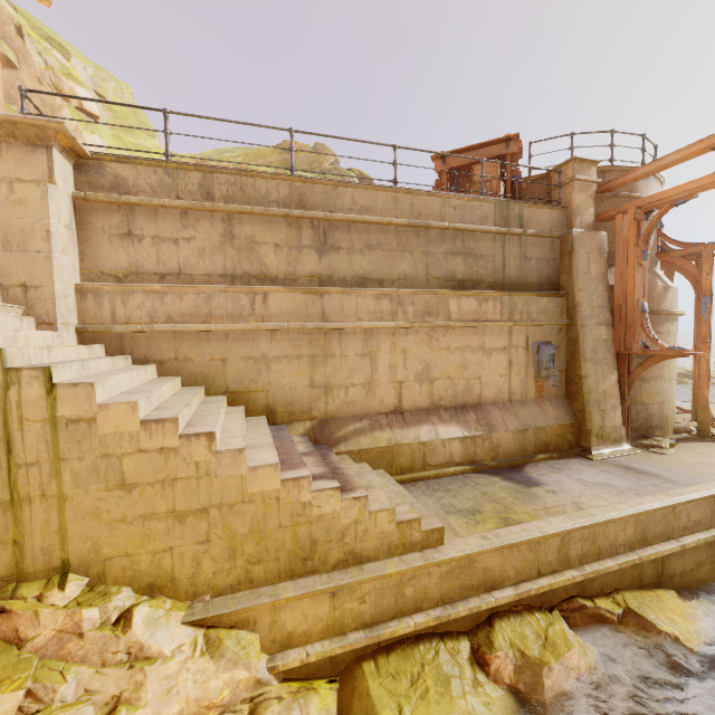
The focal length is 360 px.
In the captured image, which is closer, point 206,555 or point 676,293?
point 206,555

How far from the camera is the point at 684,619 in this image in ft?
17.6

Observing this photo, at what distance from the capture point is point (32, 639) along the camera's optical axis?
3.15m

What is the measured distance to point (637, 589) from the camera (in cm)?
573

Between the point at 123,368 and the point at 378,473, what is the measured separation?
456cm

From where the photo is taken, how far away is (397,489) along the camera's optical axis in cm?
595

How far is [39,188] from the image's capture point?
199 inches

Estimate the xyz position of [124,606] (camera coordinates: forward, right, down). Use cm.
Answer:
(351, -229, 244)

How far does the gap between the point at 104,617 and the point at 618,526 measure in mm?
6802

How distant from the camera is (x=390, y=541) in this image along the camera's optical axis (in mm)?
4551

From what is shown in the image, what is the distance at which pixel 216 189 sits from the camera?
634cm

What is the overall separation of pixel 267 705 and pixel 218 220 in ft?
22.2

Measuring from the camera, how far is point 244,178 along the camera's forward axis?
21.3 feet

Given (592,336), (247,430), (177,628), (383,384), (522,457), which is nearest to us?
(177,628)

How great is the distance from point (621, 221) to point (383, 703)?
34.0ft

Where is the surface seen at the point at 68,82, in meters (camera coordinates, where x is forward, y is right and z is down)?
(16.55, -13.37, -12.75)

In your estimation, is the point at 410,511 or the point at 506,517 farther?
the point at 506,517

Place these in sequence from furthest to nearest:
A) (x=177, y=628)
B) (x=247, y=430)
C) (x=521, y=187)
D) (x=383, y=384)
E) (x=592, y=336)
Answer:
(x=521, y=187), (x=592, y=336), (x=383, y=384), (x=247, y=430), (x=177, y=628)

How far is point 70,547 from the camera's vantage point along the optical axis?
3492mm

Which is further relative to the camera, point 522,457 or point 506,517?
point 522,457

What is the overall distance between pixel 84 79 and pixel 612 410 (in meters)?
30.7

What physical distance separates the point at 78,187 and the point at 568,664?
32.1 ft

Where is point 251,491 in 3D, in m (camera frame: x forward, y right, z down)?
(3.99, -1.18, 1.49)
